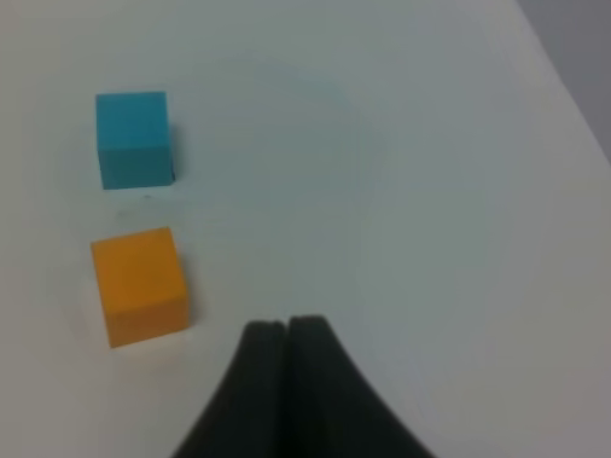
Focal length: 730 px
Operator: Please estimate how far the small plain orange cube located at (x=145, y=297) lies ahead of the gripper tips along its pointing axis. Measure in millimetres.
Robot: 203mm
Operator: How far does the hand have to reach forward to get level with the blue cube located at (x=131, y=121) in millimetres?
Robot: 301mm
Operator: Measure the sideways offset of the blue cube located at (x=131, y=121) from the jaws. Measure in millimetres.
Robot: left by 65mm
